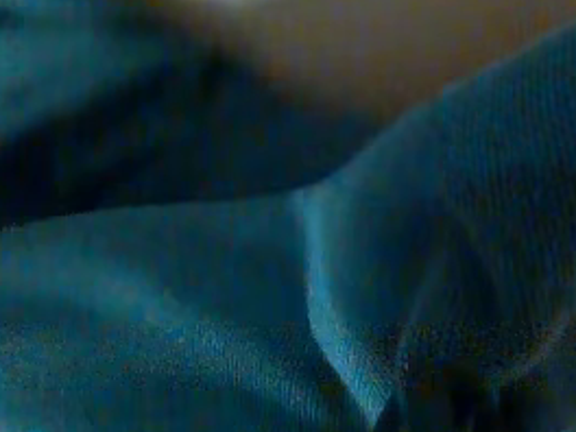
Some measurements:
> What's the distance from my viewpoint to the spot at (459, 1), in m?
0.209 m
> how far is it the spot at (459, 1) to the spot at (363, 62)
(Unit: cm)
3.7 cm
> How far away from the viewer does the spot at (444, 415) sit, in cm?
8.5 cm
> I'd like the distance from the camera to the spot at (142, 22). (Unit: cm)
24.6 cm
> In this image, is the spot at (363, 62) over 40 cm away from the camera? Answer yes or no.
no
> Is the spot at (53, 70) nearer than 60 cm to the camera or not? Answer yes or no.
yes
